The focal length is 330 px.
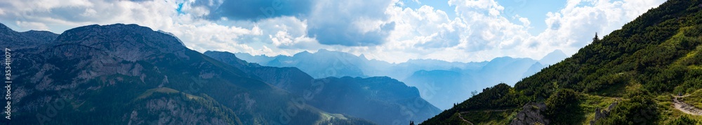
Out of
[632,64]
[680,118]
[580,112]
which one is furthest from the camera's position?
[632,64]

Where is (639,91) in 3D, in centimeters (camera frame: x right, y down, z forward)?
(5458, 550, 6166)

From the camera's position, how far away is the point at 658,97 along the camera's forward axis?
56.2 metres

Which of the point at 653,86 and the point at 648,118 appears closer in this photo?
the point at 648,118

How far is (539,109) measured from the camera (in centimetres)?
6825

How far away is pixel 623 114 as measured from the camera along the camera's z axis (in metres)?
48.0

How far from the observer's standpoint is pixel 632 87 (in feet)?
222

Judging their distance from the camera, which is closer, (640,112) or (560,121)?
(640,112)

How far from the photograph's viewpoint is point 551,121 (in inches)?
2586

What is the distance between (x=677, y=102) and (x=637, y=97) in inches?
321

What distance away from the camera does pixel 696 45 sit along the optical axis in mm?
74875

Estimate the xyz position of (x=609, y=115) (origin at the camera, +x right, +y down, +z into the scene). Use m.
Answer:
(41.25, 8.45, 52.03)

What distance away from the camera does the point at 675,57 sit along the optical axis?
241 ft

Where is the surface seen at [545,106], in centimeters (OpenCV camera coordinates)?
(4090, 924, 6875)

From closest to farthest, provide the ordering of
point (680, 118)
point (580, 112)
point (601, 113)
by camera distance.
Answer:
point (680, 118) < point (601, 113) < point (580, 112)

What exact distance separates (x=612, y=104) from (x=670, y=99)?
832cm

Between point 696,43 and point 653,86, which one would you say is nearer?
point 653,86

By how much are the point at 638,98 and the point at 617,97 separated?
1964cm

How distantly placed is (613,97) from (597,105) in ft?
17.5

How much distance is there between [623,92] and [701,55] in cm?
1606

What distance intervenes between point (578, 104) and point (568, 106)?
2276 mm

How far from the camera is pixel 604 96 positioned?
70062mm

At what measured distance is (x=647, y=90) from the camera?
6147 centimetres
